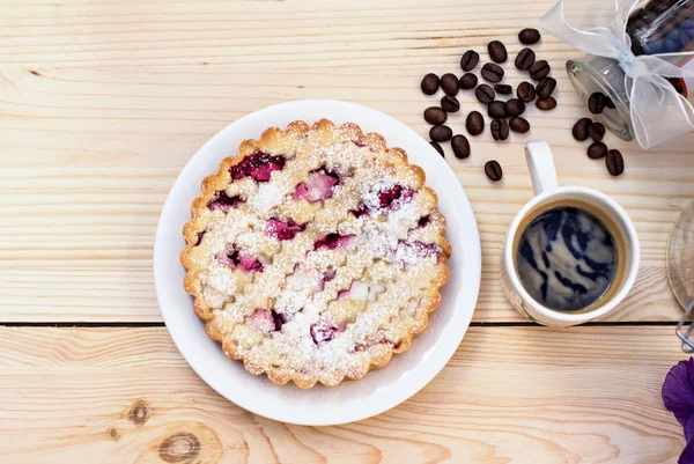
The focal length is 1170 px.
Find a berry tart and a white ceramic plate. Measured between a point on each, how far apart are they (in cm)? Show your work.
Berry tart: at (315, 253), depth: about 63.2 cm
White ceramic plate: at (348, 391), depth: about 63.8 cm
Offset in the image plane: about 7.8 cm
Depth offset = 63.8 - 63.2 = 0.6 cm
Total distance = sqrt(offset in the image plane^2 + depth offset^2) = sqrt(7.8^2 + 0.6^2) = 7.8 cm
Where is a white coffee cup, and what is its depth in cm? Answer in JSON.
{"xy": [568, 199], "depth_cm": 62.2}
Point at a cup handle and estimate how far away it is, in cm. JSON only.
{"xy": [540, 167], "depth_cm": 61.6}
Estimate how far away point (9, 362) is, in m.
0.68
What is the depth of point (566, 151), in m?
0.69
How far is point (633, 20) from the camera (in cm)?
66.9
